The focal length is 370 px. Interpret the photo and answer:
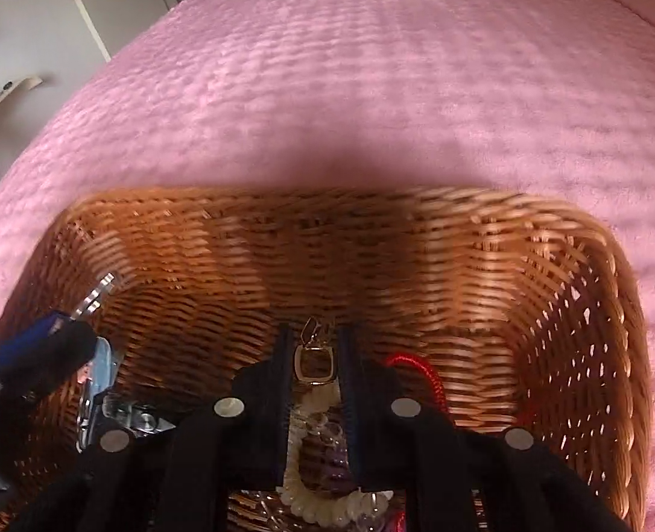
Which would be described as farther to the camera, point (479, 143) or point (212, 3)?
point (212, 3)

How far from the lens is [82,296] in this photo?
0.632 feet

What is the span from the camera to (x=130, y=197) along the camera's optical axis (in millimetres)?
178

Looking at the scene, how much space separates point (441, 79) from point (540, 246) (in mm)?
227

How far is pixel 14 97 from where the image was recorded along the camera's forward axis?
44.28 inches

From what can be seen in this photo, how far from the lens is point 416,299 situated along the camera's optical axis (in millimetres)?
162

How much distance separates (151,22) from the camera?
188.2 cm

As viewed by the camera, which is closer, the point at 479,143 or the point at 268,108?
the point at 479,143

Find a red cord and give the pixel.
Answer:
(436,385)

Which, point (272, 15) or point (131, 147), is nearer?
point (131, 147)

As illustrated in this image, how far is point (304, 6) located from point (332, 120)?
1.237 ft

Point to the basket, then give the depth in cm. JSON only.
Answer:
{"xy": [601, 338], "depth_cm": 9.7}

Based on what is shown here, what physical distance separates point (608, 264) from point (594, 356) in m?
0.032

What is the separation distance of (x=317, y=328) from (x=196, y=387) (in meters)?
0.066

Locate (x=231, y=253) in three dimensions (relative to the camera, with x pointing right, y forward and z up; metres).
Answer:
(-0.046, 0.177, 0.006)

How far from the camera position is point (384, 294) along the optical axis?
16.5 centimetres

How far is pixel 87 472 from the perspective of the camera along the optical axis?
2.05 inches

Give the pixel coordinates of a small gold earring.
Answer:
(313, 363)

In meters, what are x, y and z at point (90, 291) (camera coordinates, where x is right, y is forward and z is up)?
(-0.147, 0.197, -0.018)

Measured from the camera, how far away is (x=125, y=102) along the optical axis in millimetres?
411
